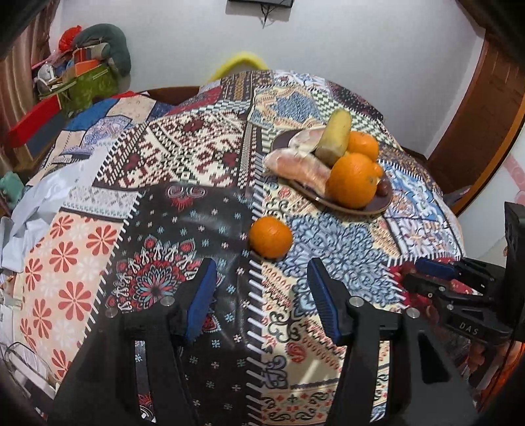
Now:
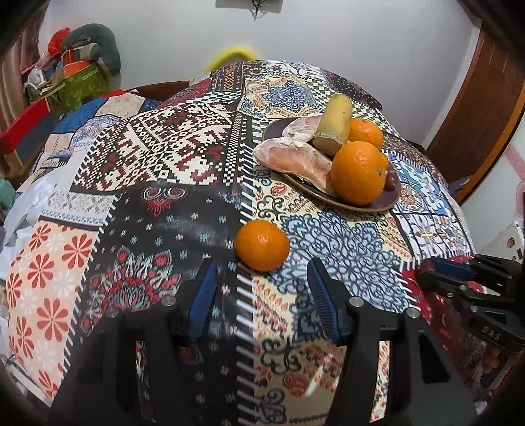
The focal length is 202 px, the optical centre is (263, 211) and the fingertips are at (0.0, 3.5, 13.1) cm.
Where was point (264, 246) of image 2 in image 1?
[273, 237]
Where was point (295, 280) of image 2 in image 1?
[297, 267]
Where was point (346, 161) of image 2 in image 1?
[343, 170]
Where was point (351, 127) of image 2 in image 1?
[350, 140]
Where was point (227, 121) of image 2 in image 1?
[239, 130]
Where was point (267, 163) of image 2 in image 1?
[275, 170]
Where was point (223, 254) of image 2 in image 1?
[238, 244]
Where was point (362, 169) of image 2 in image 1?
[356, 177]
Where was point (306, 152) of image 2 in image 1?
[309, 161]
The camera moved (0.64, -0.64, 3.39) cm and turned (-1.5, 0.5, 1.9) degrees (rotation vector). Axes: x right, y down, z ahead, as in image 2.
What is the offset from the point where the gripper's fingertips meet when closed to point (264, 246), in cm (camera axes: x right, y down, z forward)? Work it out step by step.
In image 1: (273, 237)
Lens distortion: small
With the camera's turn undone = (273, 237) rotated by (1.5, -0.5, -1.9) degrees = (272, 231)
Disparity in y = 231 - 246 = -15 px
Pixels from centre = 231 - 211 = 20 px
Depth = (focal length * move down - pixels from centre * move ahead) / disparity = (202 * (-0.64) - 20 * 3.39) / (-15) = (-129.28 - 67.8) / (-15) = -197.08 / (-15) = 13.1 cm
Right of the camera = (x - centre x) * depth / focal length = (264 - 263) * 13.1 / 202 = 0.1 cm
Down from the camera = (y - centre y) * depth / focal length = (246 - 211) * 13.1 / 202 = 2.3 cm
Offset = (right, down, depth) - fingertips = (0.1, 2.3, 13.1) - (0.0, 3.5, 13.1) = (0.1, -1.2, 0.0) cm
Between the fingers? maybe
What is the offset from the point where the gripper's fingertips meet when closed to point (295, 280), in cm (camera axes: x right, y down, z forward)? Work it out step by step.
In image 1: (297, 267)
Lens distortion: small
With the camera's turn undone = (297, 267) rotated by (1.5, -0.5, -1.9) degrees = (297, 260)
Disparity in y = 260 - 280 = -20 px
Pixels from centre = 260 - 211 = 49 px
Depth = (focal length * move down - pixels from centre * move ahead) / disparity = (202 * (-0.64) - 49 * 3.39) / (-20) = (-129.28 - 166.11) / (-20) = -295.39 / (-20) = 14.8 cm
Right of the camera ~ 2.5 cm
Down from the camera ~ 5.3 cm
Offset = (right, down, depth) - fingertips = (2.5, 5.3, 14.8) - (0.0, 3.5, 13.1) = (2.5, 1.8, 1.7) cm
Between the fingers? no
